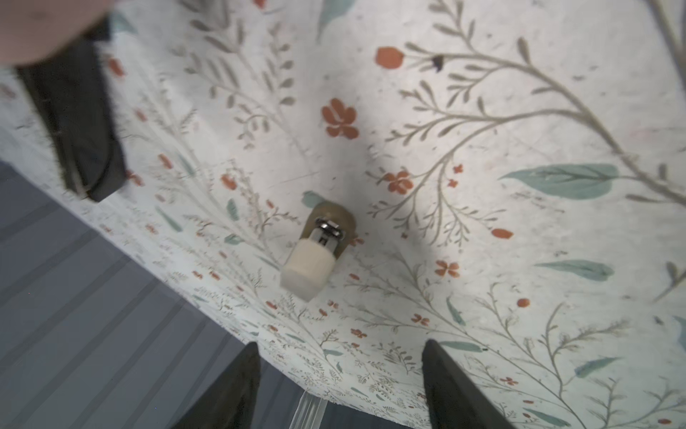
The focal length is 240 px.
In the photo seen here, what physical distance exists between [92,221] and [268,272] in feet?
0.964

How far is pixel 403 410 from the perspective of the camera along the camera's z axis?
1.160 ft

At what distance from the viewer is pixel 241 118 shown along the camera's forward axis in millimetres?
120

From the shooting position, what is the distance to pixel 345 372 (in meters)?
0.342

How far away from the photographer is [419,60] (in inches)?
3.06

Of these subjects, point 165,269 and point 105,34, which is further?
point 165,269

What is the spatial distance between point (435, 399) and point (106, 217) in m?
0.387

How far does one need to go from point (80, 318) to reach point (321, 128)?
479 mm

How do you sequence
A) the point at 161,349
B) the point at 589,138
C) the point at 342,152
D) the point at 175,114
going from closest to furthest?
the point at 589,138, the point at 342,152, the point at 175,114, the point at 161,349

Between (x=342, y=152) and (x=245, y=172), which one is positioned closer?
(x=342, y=152)

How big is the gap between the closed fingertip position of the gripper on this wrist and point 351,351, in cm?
20.3

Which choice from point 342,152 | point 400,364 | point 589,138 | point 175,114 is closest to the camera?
point 589,138

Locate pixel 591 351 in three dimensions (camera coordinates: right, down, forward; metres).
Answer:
(0.137, 0.071, 0.133)

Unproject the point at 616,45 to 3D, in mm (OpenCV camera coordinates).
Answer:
(69, -40, 61)

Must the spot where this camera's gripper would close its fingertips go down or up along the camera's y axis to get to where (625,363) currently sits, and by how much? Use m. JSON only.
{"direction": "down", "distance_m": 0.024}

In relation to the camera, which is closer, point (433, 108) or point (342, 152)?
point (433, 108)

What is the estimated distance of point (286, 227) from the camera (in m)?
0.165

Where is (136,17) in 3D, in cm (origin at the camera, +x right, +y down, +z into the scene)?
(-9.1, -8.1, 10.6)

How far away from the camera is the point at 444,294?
0.149m

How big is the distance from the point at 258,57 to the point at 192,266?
0.272 m

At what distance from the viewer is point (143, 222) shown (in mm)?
259

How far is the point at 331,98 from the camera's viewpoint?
0.096 metres

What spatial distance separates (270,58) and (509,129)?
9.1cm

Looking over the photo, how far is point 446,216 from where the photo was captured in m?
0.112

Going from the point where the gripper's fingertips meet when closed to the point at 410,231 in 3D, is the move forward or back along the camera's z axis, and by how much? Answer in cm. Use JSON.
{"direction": "forward", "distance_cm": 3.2}

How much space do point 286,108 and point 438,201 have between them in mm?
79

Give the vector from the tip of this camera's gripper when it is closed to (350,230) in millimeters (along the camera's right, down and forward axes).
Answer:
(5, -42, 40)
